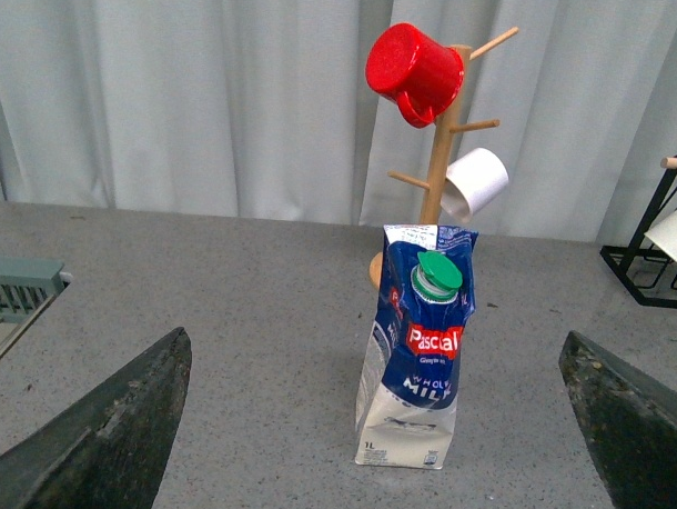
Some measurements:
What distance is the red cup near (415, 69) from the camera at?
a. 0.397 m
b. 0.706 m
c. 1.254 m
a
What distance separates the red cup near (415, 69) from point (386, 290)?
a. 0.316 m
b. 0.137 m
c. 0.478 m
d. 0.208 m
d
What's the range from the camera to point (475, 380)?
a. 0.459 m
b. 0.889 m
c. 1.723 m
a
Would point (667, 396) be more than 0.04 m from the camera in this shot?
a. No
b. Yes
b
How far does point (145, 395) sit from point (475, 380)?
a. 0.610 m
b. 0.434 m
b
Compared with point (321, 373), is point (145, 395) closer to the camera?
a. No
b. Yes
b
